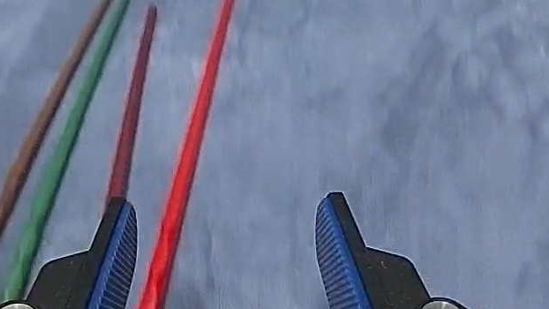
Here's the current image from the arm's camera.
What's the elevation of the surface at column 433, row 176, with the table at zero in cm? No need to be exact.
Measured up from the table, the surface at column 433, row 176 is at 0 centimeters.

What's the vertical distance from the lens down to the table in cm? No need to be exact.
The camera is 17 centimeters above the table.

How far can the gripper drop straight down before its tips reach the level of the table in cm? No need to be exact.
To bring its tips level with the table, the hand must descend 6 centimeters.

